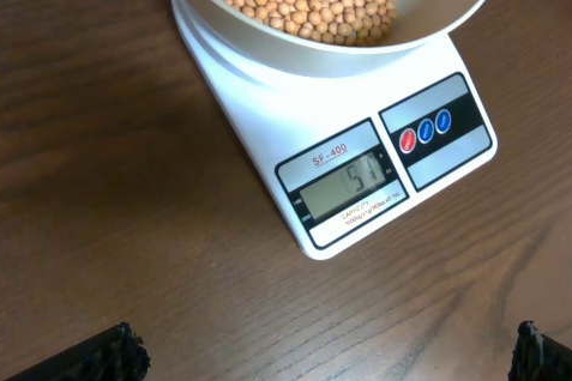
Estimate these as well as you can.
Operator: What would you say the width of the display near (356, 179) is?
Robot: I'd say 2.0 centimeters.
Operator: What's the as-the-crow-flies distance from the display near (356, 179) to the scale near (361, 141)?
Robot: Somewhere around 2.2 centimeters.
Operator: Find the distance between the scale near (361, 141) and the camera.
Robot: Around 23.2 centimeters.
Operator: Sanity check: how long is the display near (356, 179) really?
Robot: About 5.1 centimeters.
